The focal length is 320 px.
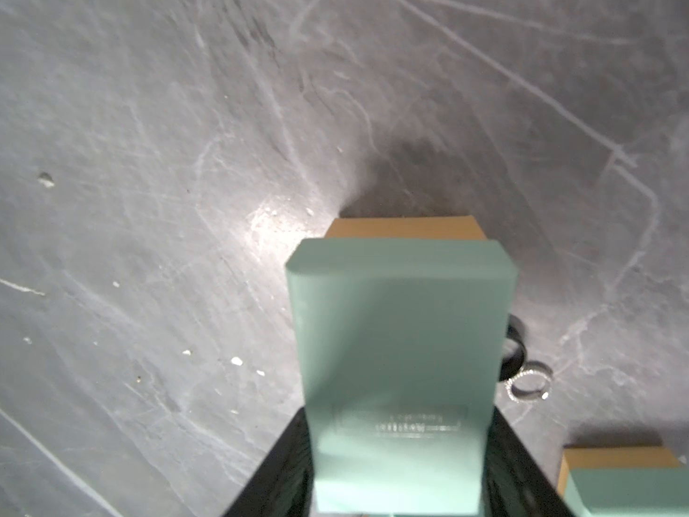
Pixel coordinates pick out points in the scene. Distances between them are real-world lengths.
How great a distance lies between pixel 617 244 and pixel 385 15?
0.338 ft

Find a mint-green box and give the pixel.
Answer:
(399,359)

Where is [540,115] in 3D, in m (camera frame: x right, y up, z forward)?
(0.060, 0.040, 0.087)

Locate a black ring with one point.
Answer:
[518, 357]

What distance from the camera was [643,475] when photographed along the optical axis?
12.2 cm

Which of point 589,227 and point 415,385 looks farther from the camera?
point 589,227

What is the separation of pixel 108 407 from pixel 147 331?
0.180 feet

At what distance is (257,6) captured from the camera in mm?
90

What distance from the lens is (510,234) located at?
0.104 meters

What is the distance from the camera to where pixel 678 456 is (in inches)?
5.23

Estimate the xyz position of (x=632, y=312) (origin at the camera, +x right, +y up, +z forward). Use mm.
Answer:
(110, -19, 107)

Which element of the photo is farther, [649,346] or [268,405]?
[268,405]

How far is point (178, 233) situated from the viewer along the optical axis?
127mm

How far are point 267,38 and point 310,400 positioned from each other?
9.4 cm

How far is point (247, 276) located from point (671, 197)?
150mm

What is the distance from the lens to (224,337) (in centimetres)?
14.4

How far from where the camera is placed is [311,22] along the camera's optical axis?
89 millimetres

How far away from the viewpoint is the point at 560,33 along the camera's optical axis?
3.07 inches

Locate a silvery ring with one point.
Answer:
(530, 387)

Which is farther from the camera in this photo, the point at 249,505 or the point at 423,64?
the point at 423,64
